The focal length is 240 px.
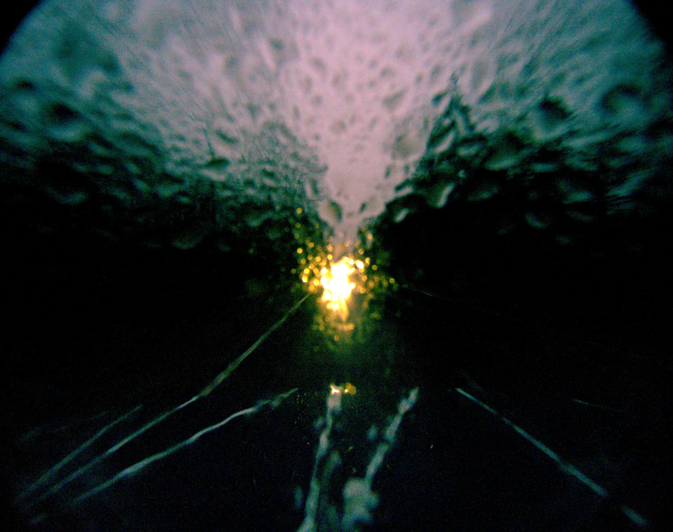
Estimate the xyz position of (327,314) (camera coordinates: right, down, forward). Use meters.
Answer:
(-0.36, 1.60, 8.27)

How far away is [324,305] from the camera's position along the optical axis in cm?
1000

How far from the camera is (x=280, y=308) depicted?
1013cm

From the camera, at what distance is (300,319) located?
24.7 feet

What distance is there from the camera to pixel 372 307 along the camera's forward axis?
30.4 ft

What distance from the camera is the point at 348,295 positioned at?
43.7ft

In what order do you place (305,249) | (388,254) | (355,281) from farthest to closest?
(388,254)
(305,249)
(355,281)

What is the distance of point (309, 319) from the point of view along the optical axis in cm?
759

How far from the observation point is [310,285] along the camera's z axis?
71.1ft

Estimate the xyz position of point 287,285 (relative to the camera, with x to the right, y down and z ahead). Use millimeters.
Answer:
(-4907, 1657, 22854)

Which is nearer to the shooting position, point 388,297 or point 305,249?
point 388,297

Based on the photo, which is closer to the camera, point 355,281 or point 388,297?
point 388,297

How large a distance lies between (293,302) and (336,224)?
62577mm

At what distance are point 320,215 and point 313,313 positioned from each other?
33284 millimetres

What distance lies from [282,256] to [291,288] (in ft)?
74.9

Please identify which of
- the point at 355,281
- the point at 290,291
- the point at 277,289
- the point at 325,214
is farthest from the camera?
the point at 325,214

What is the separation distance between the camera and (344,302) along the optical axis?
10.8m

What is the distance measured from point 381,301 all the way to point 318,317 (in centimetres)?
376

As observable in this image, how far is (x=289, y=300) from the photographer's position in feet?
39.9

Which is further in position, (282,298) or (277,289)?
(277,289)

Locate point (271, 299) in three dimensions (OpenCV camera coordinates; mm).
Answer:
(-3746, 1726, 13270)

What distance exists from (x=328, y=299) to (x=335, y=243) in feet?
212

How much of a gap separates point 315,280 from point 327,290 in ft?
44.8
